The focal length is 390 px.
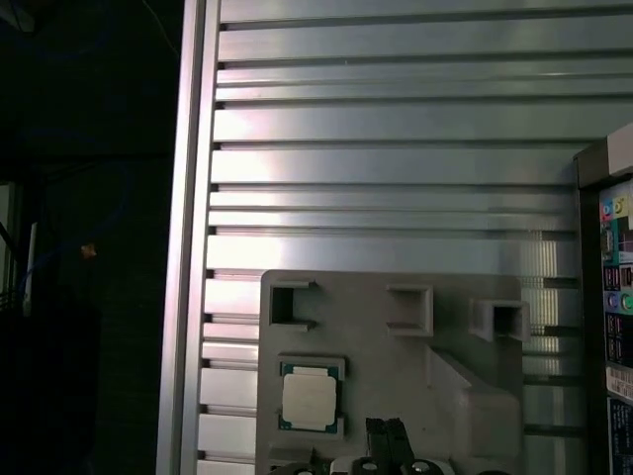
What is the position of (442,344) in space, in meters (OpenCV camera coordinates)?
(0.104, 0.084, 0.320)

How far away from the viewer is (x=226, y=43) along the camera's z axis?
0.373 metres

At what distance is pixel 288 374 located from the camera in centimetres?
32.0

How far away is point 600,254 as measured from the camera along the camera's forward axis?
0.303 meters

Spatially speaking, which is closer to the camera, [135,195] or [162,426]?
[162,426]

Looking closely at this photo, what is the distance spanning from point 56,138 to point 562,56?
4.786ft

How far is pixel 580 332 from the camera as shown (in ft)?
1.030

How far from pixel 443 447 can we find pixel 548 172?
0.802ft

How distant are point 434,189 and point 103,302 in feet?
3.959

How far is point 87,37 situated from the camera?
1319 mm

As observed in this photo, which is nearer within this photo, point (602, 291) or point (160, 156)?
point (602, 291)

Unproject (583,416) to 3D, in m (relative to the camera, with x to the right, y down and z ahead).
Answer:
(0.214, 0.140, 0.311)

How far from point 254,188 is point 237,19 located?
0.550 feet

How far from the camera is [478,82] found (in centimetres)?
34.3

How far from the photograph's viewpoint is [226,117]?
366 millimetres

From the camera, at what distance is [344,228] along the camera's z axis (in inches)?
13.58

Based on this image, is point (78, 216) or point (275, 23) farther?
point (78, 216)
